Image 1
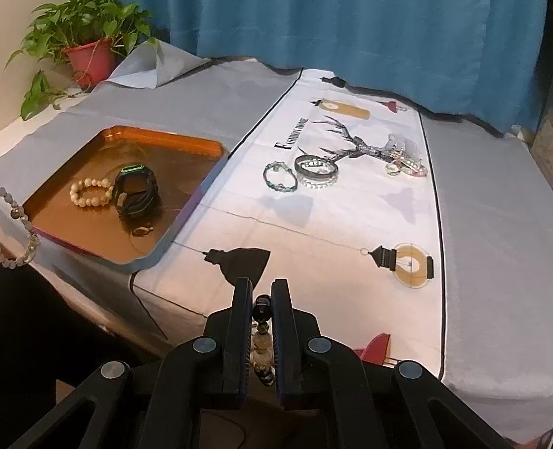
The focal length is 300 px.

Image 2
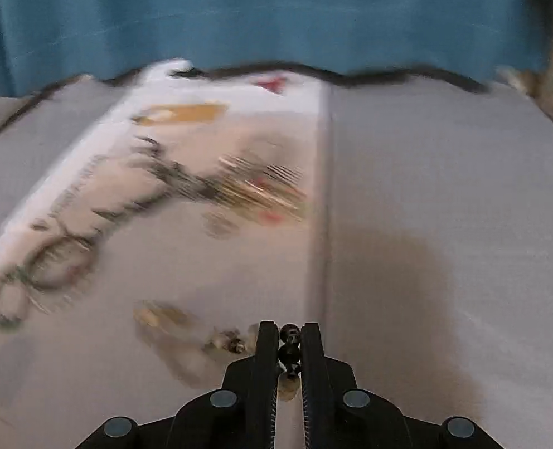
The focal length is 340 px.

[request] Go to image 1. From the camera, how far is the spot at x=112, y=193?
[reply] The depth is 35.3 cm.
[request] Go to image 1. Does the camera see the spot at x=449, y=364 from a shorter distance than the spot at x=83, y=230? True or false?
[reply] true
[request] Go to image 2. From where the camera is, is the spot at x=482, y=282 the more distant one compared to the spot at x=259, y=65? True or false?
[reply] false
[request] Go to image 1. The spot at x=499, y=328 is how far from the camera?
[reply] About 25.4 cm.
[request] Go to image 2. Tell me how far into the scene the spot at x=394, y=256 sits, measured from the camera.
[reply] Depth: 21.9 cm.
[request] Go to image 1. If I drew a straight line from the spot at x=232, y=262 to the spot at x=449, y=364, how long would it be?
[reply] ~24.7 cm
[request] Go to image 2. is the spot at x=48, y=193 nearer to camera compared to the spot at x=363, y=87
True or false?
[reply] true
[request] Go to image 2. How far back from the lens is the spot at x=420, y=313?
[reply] That's 18.5 cm.
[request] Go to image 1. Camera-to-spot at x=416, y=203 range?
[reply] About 39.4 cm from the camera.
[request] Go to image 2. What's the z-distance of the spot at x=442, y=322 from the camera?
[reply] It's roughly 17.9 cm from the lens.
